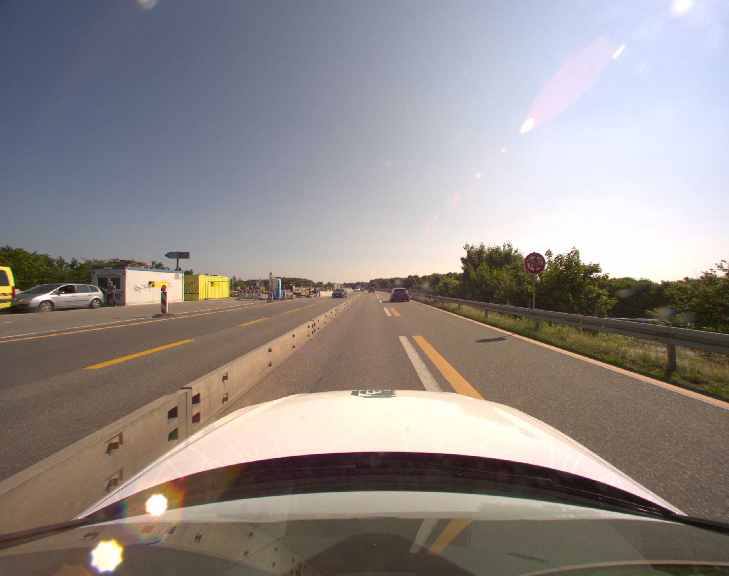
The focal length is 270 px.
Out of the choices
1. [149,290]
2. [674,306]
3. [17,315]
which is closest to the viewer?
[674,306]

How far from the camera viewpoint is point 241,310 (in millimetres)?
17942

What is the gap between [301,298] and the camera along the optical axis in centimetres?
3541

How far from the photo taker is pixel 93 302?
17214 millimetres

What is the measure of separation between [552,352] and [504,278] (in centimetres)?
1547

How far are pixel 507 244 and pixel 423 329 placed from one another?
73.0 feet

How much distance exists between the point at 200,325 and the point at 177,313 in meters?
5.19

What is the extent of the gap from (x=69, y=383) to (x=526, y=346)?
925cm

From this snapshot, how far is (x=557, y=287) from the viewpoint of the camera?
48.7 feet

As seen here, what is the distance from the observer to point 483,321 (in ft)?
39.1

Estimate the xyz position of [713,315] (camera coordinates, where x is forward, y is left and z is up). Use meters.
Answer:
(9.20, -11.60, -0.96)

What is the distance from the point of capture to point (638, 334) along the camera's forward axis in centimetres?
548

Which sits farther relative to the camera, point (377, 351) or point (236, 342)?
point (236, 342)

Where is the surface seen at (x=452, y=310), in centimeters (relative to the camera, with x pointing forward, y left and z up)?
(1670, -506, -143)

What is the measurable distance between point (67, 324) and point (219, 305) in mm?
10517

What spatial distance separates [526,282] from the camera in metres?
17.7

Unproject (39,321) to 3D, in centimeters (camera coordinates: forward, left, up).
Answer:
(1109, 1343, -140)

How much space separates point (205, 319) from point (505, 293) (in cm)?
1797

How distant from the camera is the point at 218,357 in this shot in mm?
6219

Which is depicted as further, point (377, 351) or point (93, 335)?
point (93, 335)

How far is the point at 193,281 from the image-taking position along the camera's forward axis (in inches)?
1085

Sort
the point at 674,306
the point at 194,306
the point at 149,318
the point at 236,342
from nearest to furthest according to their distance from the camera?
the point at 236,342 < the point at 674,306 < the point at 149,318 < the point at 194,306

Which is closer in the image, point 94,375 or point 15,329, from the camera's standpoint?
point 94,375
